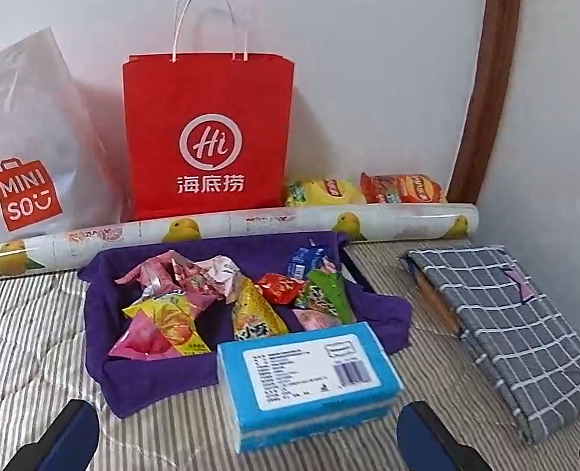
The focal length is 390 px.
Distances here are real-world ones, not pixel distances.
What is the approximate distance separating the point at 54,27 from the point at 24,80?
19.0 cm

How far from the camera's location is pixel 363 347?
1.174ft

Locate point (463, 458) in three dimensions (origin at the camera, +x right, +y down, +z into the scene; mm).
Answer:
(43, 50, 74)

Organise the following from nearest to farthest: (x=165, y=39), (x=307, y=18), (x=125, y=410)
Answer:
(x=125, y=410)
(x=165, y=39)
(x=307, y=18)

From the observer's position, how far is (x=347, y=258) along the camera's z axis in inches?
21.17

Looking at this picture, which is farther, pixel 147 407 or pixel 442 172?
pixel 442 172

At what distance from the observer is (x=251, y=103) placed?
502mm

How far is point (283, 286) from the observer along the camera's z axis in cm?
46.5

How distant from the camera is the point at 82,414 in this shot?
87 millimetres

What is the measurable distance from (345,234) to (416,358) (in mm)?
214

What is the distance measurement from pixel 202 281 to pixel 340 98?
435mm

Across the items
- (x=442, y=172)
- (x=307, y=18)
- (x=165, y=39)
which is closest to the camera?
(x=165, y=39)

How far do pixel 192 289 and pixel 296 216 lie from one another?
20.3 centimetres

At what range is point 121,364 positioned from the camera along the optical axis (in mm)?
322

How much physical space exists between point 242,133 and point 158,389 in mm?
349

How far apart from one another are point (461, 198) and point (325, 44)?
474 millimetres

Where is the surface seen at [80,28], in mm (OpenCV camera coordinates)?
(-304, -335, 468)

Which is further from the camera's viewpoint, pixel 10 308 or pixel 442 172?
pixel 442 172

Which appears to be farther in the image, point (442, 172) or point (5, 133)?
point (442, 172)

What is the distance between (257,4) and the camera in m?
0.545

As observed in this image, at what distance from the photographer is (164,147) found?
1.632ft

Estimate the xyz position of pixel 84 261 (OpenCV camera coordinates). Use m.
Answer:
(-0.277, 0.029, 0.470)

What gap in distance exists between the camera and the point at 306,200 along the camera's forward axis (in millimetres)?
641
